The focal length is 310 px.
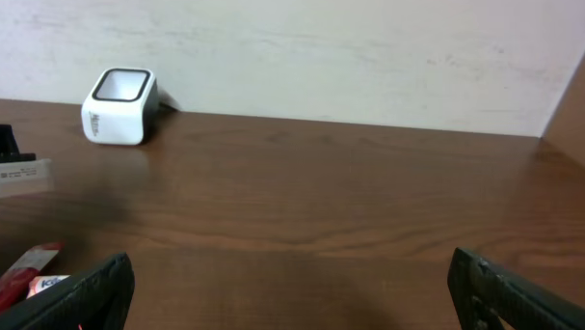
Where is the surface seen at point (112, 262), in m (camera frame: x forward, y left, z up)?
(0.085, 0.050, -0.027)

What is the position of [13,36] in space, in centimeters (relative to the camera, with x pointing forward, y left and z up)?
(51.9, 47.8, 22.1)

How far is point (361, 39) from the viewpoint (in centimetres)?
53.1

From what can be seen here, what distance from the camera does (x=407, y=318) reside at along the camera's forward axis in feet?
0.87

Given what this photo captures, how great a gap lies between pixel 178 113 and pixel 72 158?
0.20 meters

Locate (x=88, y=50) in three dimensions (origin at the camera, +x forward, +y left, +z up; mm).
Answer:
(533, 357, 200)

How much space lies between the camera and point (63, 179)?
1.259ft

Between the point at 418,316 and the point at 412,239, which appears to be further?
the point at 412,239

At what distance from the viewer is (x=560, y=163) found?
1.784 ft

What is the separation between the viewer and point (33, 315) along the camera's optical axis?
0.194 feet

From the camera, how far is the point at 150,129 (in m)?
0.52

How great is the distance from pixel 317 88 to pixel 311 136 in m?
0.10

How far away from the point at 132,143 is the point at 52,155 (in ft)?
0.34

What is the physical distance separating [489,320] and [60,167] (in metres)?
0.48

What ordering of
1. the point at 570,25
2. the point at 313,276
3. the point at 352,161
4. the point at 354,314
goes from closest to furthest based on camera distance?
the point at 354,314, the point at 313,276, the point at 352,161, the point at 570,25

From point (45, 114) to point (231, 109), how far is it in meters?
0.32

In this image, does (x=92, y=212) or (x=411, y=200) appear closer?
(x=92, y=212)

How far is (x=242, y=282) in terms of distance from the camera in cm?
28.2

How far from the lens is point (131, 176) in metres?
0.40

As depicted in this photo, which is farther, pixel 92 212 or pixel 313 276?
pixel 92 212

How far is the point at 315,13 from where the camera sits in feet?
1.67

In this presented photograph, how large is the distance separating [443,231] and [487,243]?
4.6 centimetres

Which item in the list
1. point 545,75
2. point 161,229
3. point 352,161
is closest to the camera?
point 161,229
